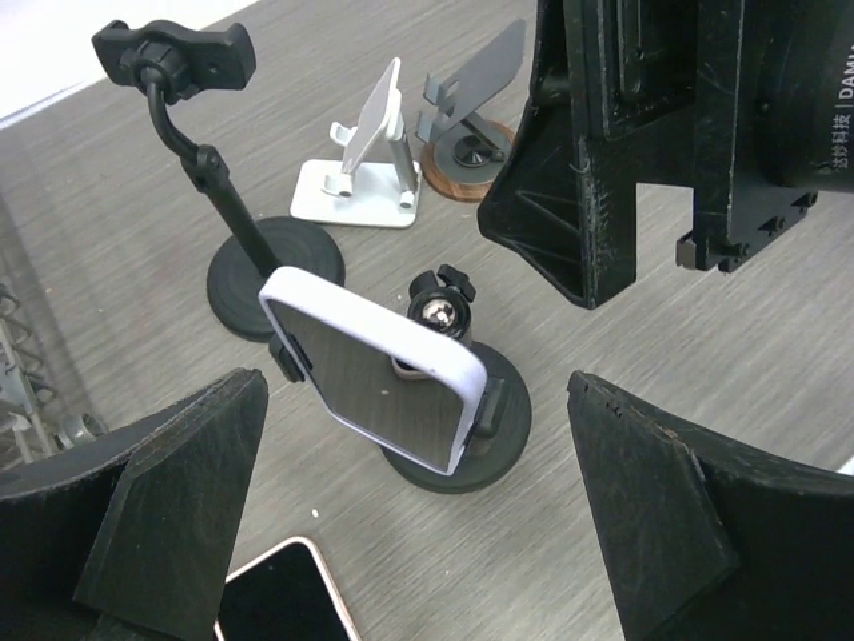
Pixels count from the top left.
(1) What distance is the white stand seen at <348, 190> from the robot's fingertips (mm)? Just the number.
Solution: 292
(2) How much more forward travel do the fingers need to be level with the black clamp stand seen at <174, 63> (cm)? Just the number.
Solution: 17.8
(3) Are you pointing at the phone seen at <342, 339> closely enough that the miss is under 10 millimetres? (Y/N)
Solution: N
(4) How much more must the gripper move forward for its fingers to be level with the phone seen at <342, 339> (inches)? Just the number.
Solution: 0.6
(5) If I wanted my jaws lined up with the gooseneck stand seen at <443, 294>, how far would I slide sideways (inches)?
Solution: 0.4 right
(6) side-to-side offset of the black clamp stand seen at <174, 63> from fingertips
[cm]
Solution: 11.9 left
